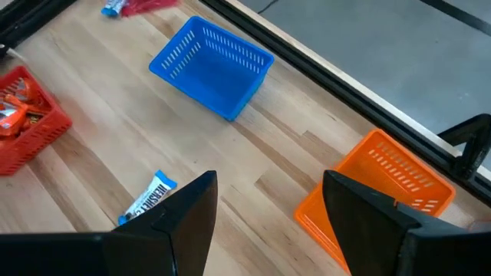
The single bar located at (146, 199) lies roughly 29.3 cm from the fingertips.
